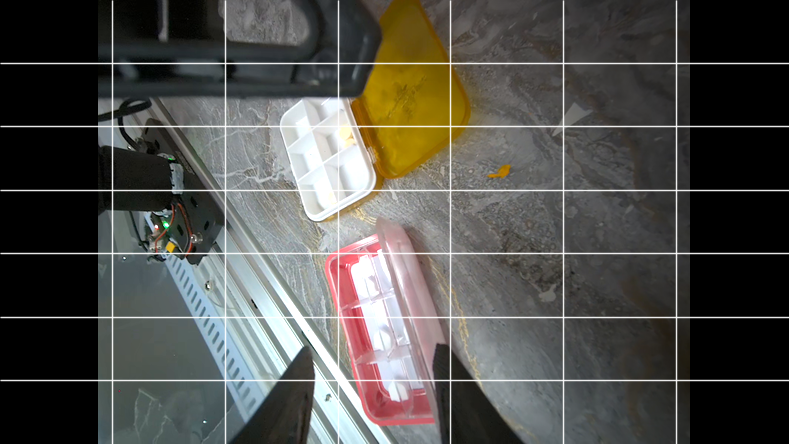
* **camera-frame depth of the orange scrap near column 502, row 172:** 16 cm
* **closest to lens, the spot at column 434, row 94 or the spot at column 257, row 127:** the spot at column 434, row 94
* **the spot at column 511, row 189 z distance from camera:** 16 cm
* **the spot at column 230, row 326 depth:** 25 cm
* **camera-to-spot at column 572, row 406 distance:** 14 cm
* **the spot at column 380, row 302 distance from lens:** 18 cm
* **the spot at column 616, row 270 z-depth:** 14 cm
